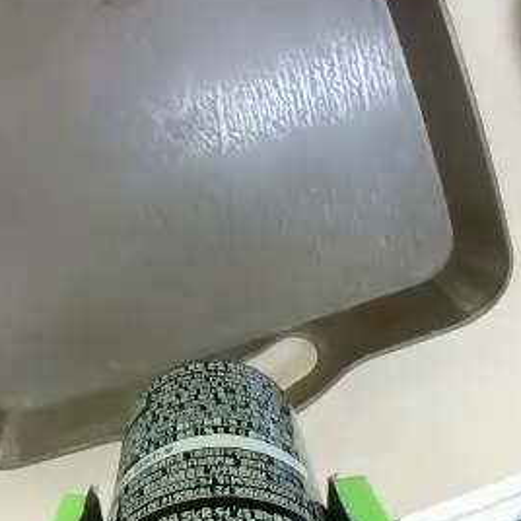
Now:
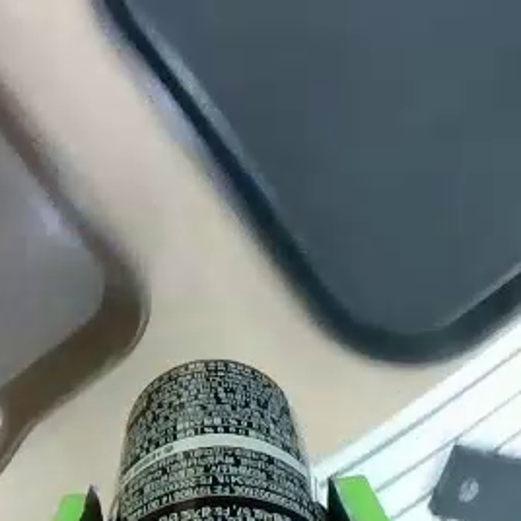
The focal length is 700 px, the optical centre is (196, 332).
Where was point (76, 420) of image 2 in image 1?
[365, 369]
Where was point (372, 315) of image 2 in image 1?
out of view
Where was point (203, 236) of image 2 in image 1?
out of view
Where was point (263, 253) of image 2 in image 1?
out of view
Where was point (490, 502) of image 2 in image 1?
out of view
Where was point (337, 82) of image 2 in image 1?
out of view
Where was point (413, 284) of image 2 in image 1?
out of view
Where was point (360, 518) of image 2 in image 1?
on the gripper
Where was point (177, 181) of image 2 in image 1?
out of view
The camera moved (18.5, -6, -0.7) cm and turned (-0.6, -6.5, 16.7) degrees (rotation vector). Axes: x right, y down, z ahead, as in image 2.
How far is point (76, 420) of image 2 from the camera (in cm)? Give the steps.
Same point in image 1: (365, 369)
Lens distortion: small
Without the rotation = (365, 369) rotated by (0.6, 6.5, -16.7) degrees = (453, 299)
Parallax in x = 453 − 76 = 377 px
Pixels from centre = 453 − 196 = 257 px
Depth = (focal length × move right − pixels from centre × move ahead) ÷ parallax = (700 × 18.5 − 257 × (-0.7)) ÷ 377 = (12950 − (-179.9)) ÷ 377 = 13129.9 ÷ 377 = 34.8 cm
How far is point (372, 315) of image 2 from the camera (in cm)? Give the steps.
Same point in image 1: out of view, so can't triangulate
Depth by eye ≈ 32.8 cm
